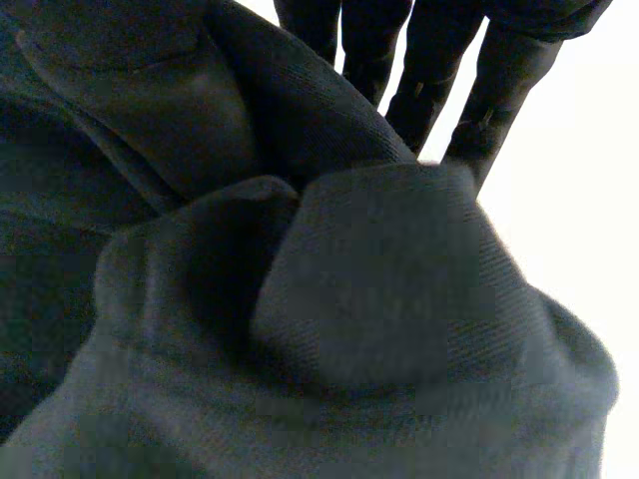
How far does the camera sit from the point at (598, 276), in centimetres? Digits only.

55.4

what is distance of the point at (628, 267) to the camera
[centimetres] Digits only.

56.0

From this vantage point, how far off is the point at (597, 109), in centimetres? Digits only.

58.8

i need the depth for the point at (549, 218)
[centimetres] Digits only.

55.9

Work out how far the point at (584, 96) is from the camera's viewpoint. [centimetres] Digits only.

58.9

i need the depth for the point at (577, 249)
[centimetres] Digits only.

55.7

